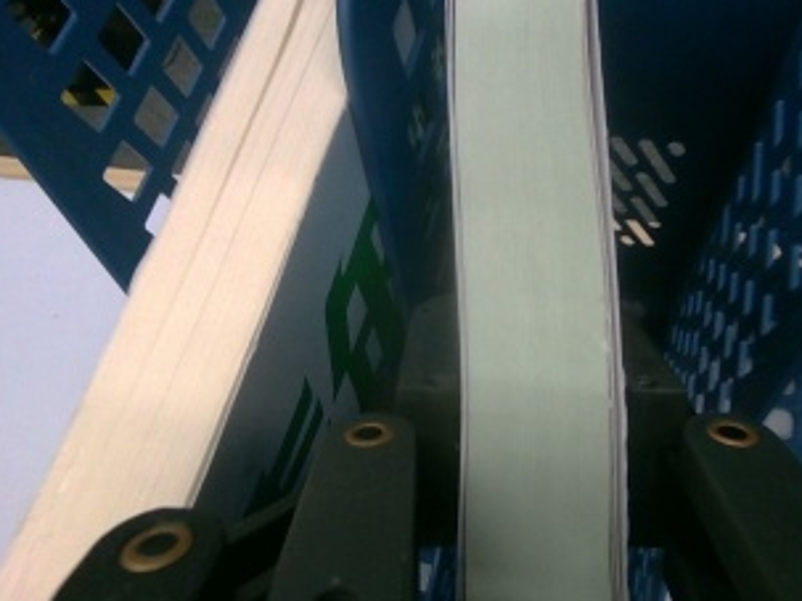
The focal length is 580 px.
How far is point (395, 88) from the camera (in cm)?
8.6
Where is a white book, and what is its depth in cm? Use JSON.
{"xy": [215, 361], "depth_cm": 7.6}
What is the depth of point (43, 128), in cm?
12.7
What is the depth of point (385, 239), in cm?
11.6
